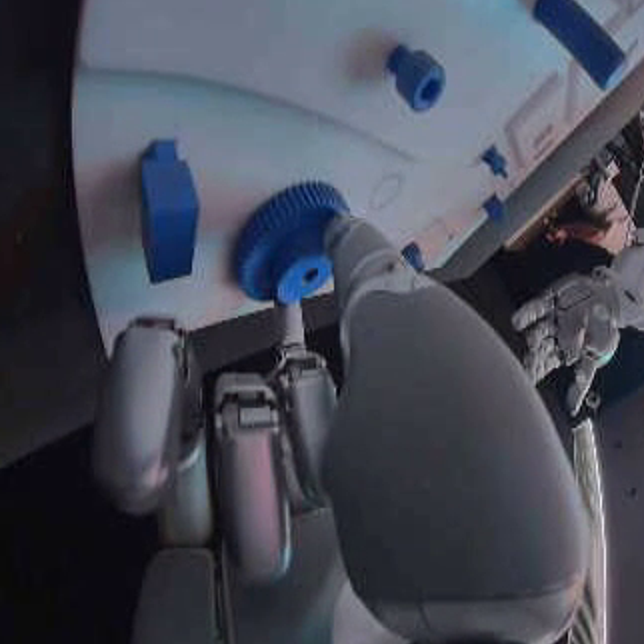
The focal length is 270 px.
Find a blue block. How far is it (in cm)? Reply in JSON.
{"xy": [169, 209], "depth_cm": 4.9}
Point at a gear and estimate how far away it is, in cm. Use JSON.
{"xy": [291, 241], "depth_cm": 11.0}
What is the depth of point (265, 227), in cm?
10.0
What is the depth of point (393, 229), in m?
0.193
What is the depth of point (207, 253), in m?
0.102
